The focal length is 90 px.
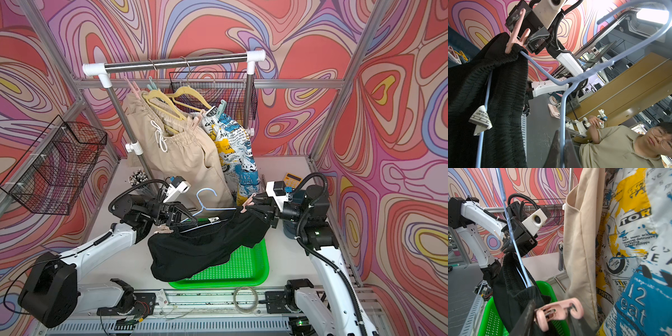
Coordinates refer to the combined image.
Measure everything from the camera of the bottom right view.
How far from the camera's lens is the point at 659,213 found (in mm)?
130

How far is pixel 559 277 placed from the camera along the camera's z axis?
0.591m

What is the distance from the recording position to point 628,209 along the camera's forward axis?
0.523ft

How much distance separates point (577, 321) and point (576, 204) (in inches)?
6.96

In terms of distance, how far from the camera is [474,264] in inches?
26.04

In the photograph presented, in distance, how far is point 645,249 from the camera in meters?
0.160

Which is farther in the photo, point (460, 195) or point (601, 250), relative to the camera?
point (460, 195)

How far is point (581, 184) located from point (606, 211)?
0.094 metres

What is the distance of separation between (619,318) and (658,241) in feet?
0.382

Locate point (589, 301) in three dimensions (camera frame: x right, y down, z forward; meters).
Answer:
(0.070, 0.113, 0.237)

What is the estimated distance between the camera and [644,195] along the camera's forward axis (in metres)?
0.137

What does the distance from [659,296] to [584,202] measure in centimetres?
14.6

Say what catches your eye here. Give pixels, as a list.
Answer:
- pink clothespin (559, 311)

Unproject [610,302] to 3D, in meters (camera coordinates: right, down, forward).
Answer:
(0.153, 0.146, 0.308)

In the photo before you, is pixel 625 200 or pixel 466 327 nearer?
pixel 625 200

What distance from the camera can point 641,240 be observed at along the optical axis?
0.525 feet

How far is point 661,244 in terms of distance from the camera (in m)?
0.109

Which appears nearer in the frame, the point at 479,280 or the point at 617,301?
the point at 617,301
